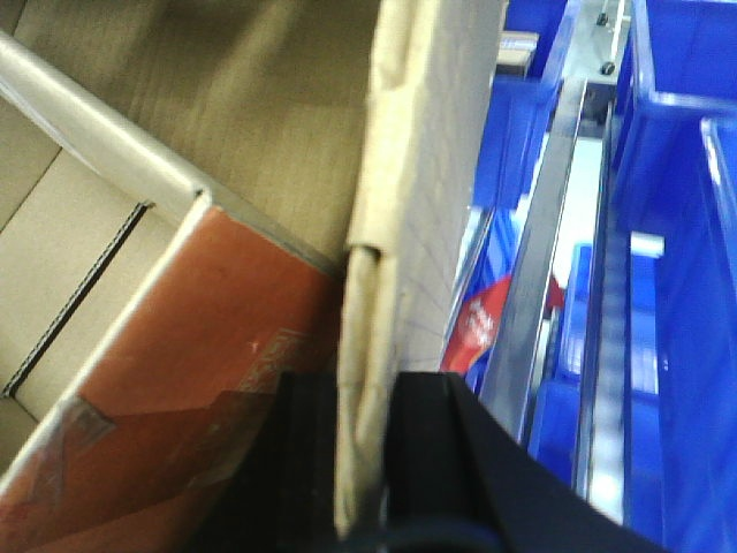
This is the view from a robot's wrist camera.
The distance between the lens and the spot at pixel (101, 183) is 12.5 inches.
Comparing how far the spot at pixel (112, 354) and the spot at pixel (697, 144) are from the camera, the nearer is the spot at pixel (112, 354).
The real-world distance between the spot at pixel (112, 354) and the spot at pixel (101, 183) is approximately 9.6 inches.
The camera sees the spot at pixel (690, 51) at a depth of 32.0 inches.
The estimated depth of the spot at pixel (527, 470) from the camera is 3.2 inches.
Judging by eye, the spot at pixel (204, 130) is 12.1 inches from the camera.
